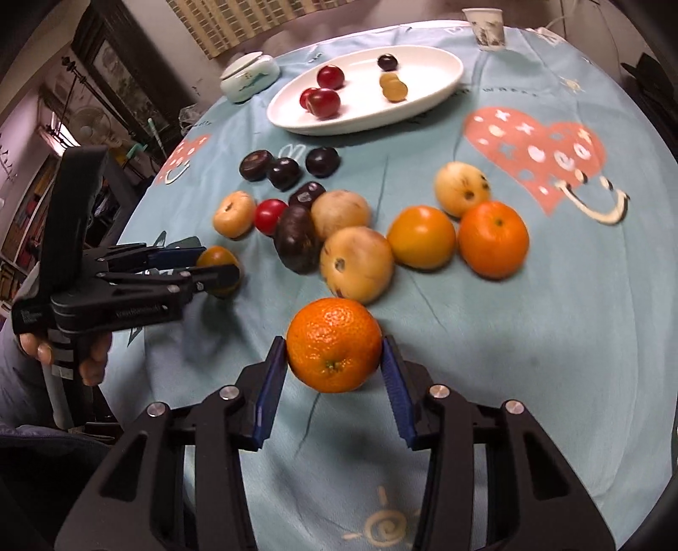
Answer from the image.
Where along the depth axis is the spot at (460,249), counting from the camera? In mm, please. 141 mm
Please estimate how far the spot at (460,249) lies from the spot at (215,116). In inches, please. 23 in
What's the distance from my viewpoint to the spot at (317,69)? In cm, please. 32 cm
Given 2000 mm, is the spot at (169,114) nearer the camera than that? yep
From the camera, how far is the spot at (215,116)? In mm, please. 464 mm
